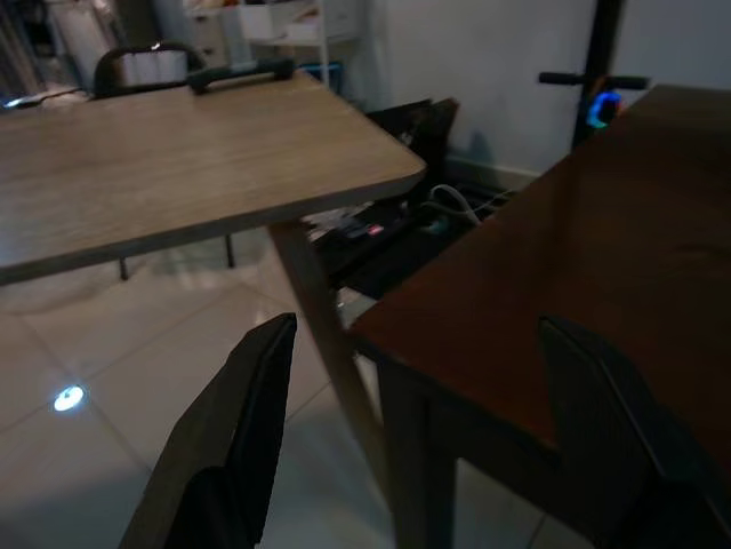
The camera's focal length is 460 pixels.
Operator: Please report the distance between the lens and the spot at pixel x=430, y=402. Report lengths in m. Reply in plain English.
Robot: The spot at pixel x=430, y=402 lies at roughly 0.272 meters from the camera.
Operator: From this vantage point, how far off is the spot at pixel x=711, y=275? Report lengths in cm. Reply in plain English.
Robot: Along the camera's viewing axis, the spot at pixel x=711, y=275 is 30.9 centimeters out.
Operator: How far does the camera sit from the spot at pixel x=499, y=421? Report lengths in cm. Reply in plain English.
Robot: The distance between the lens and the spot at pixel x=499, y=421 is 23.0 centimeters.
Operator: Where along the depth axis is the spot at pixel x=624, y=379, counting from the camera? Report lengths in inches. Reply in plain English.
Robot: The spot at pixel x=624, y=379 has a depth from the camera of 3.2 inches.
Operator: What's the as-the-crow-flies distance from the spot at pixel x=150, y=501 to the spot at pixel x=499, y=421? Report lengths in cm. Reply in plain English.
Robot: The actual distance between the spot at pixel x=150, y=501 and the spot at pixel x=499, y=421 is close to 19.7 centimeters.
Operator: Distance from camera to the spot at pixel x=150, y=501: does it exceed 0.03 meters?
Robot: yes
